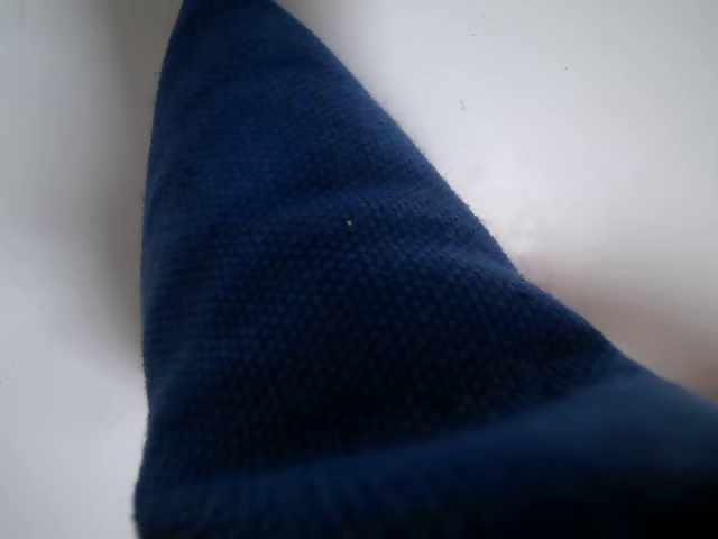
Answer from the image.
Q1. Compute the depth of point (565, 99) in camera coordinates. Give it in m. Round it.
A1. approximately 0.11 m

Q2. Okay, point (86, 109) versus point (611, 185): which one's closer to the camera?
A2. point (86, 109)

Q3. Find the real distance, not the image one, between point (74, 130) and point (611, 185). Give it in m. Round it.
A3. approximately 0.15 m

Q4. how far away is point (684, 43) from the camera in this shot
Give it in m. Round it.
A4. approximately 0.10 m

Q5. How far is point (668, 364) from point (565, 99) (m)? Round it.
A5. approximately 0.11 m

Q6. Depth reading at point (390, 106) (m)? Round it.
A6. approximately 0.10 m

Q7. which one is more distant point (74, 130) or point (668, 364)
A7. point (668, 364)

